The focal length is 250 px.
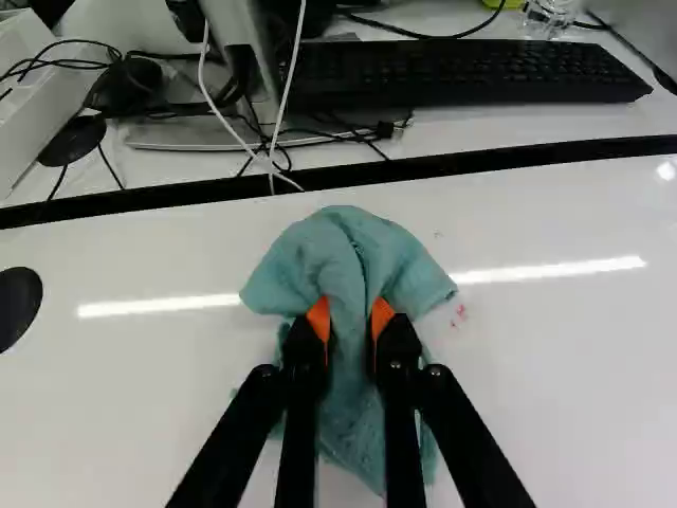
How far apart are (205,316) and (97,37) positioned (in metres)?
0.40

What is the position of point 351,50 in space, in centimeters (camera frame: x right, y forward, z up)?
(0.5, 31.2, 26.6)

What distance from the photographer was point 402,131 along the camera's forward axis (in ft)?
0.96

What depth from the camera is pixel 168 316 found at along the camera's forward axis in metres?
0.21

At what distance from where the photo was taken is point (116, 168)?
0.921ft

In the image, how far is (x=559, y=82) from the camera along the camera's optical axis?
284 millimetres

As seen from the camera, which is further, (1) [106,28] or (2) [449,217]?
(1) [106,28]

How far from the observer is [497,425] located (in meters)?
0.18

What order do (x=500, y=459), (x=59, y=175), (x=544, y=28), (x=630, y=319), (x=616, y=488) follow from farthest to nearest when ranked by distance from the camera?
(x=544, y=28), (x=59, y=175), (x=630, y=319), (x=616, y=488), (x=500, y=459)

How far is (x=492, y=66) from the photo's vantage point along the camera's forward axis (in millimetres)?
294

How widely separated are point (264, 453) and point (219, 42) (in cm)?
33.3

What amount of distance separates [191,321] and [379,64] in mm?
340

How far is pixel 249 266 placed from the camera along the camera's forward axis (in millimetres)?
232

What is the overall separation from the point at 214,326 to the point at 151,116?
0.886ft

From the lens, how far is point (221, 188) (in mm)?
275

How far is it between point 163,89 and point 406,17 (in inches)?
15.13

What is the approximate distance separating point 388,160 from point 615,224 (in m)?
0.23

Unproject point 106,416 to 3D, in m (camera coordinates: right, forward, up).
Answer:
(-0.181, 0.183, -0.114)

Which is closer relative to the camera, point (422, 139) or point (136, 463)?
point (136, 463)

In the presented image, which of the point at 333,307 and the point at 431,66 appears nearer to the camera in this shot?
the point at 333,307

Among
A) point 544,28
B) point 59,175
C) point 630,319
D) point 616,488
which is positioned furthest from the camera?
point 544,28

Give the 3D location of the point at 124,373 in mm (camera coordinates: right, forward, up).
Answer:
(-177, 196, -86)

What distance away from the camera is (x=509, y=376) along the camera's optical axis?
0.625 ft
